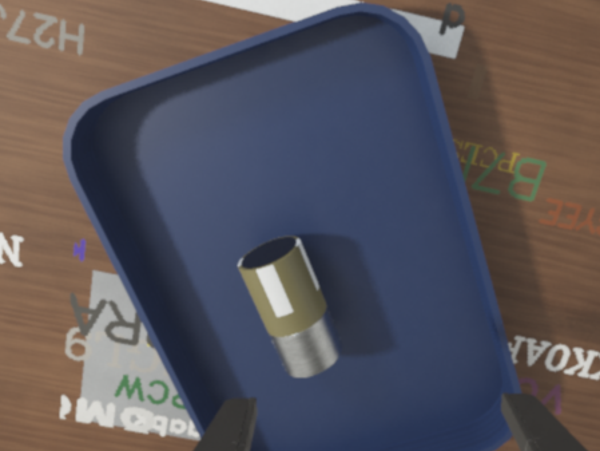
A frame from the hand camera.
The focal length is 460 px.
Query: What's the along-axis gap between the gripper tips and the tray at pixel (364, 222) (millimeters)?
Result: 78mm.
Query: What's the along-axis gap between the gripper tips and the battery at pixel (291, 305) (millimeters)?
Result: 52mm.
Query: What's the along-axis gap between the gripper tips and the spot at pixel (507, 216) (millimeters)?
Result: 81mm.
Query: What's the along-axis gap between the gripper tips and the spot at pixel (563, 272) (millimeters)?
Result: 82mm.
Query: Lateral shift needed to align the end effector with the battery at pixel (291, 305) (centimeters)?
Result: Left 2.7cm.
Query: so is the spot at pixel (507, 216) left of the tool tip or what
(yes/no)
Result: No.
